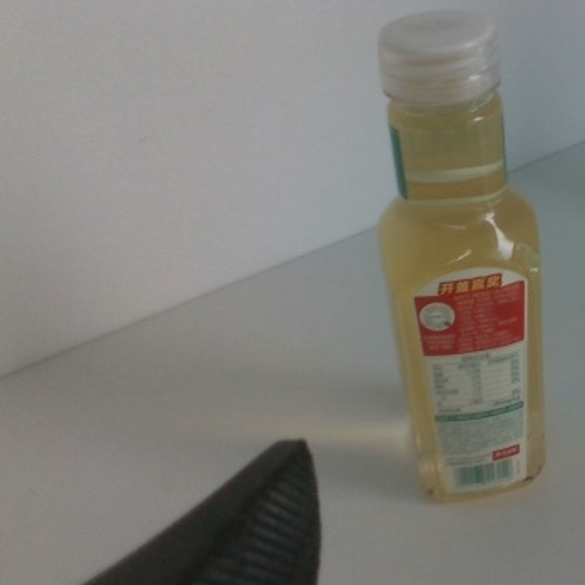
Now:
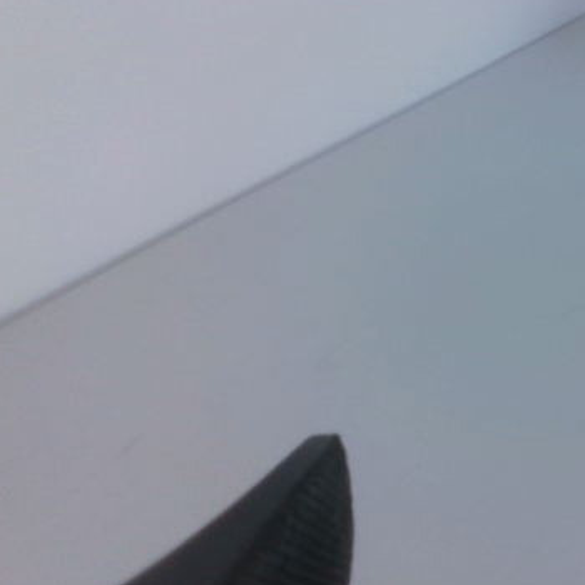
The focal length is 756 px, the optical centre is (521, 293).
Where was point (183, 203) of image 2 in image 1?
[15, 288]
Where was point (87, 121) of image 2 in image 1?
out of view
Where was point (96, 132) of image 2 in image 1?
out of view
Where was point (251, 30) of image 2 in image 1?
[82, 84]
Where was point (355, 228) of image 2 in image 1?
[225, 329]
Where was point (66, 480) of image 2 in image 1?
out of view
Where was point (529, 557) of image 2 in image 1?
out of view
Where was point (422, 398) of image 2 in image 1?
hidden
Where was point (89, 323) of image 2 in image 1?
out of view
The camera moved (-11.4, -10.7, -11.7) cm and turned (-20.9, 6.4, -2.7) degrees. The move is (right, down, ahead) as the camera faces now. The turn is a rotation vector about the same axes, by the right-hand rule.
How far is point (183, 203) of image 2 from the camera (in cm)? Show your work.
Same point in image 1: (15, 288)
Lens distortion: small
With the camera's turn undone = (15, 288) rotated by (20.9, -6.4, 2.7) degrees = (-161, -48)
Shift in x = -161 - 183 = -344 px
Pixels from centre = -161 - 521 = -682 px
Depth = (focal length * move right - pixels from centre * move ahead) / shift = (756 * (-11.4) - (-682) * (-11.7)) / (-344) = (-8618.4 - 7979.4) / (-344) = -16597.8 / (-344) = 48.2 cm
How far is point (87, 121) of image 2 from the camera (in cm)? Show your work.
Same point in image 1: out of view, so can't triangulate
Estimated depth: about 39.9 cm
